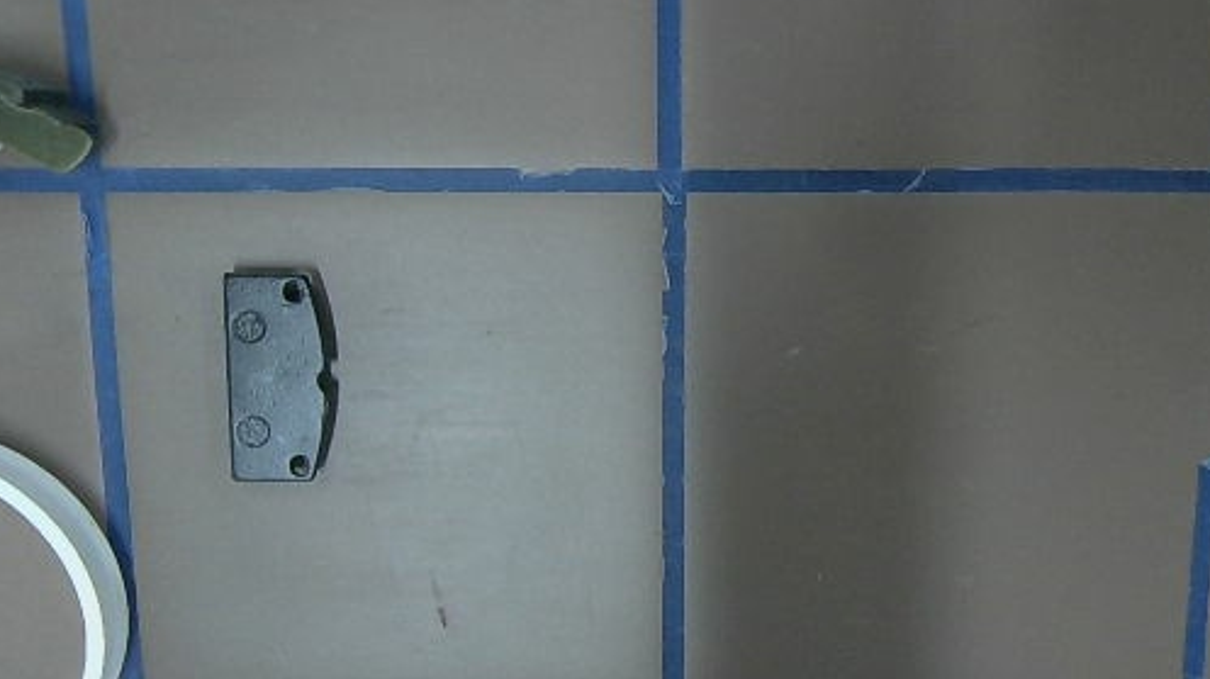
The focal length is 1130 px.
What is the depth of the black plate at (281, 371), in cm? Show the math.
Actual span: about 9.2 cm
Edge pixels: (281, 268), (281, 483)
Span in the image = 483 - 268 = 215 px
Distance from the camera = focal length * actual span / span in the image = 1130 * 9.2 / 215 = 48.4 cm
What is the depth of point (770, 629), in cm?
51.2
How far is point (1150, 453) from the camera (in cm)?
50.4
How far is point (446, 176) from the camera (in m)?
0.47
